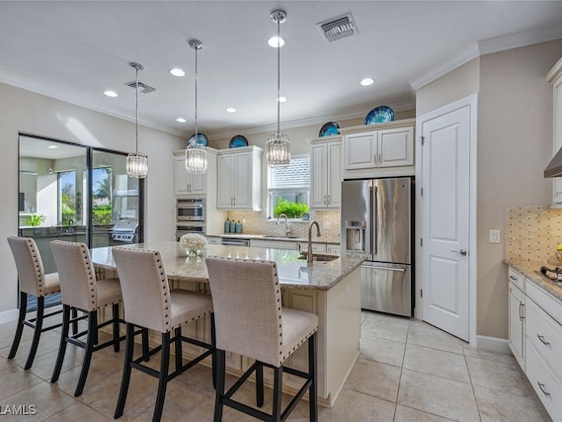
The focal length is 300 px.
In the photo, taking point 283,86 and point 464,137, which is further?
point 283,86

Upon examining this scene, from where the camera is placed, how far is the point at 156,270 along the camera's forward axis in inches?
71.3

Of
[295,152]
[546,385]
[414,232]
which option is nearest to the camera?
[546,385]

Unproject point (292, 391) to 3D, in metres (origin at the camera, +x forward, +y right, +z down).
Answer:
(2.11, 0.09, 1.29)

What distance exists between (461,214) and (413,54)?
170 centimetres

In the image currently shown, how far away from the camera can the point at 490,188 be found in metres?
2.81

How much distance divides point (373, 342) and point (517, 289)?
4.47 ft

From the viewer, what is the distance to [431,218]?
3375 millimetres

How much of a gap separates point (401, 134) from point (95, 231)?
4636 mm

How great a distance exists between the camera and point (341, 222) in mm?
4021

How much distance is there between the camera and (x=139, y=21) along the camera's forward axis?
245 centimetres

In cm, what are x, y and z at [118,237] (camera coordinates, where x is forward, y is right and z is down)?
(492, -269, 44)

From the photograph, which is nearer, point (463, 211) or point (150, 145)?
point (463, 211)

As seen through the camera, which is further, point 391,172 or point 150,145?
point 150,145

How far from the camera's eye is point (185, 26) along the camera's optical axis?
2.52 meters

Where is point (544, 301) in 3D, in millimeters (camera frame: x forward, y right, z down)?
(1859, 1681, 579)

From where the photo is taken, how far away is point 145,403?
2.07 m

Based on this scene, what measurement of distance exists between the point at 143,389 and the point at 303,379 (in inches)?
47.3

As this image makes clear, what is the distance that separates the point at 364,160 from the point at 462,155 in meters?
1.24

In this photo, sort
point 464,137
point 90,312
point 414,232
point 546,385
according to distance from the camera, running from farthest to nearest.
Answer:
point 414,232, point 464,137, point 90,312, point 546,385

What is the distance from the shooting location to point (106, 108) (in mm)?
4471

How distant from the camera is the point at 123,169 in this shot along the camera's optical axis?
4.99m

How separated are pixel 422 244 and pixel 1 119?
514cm
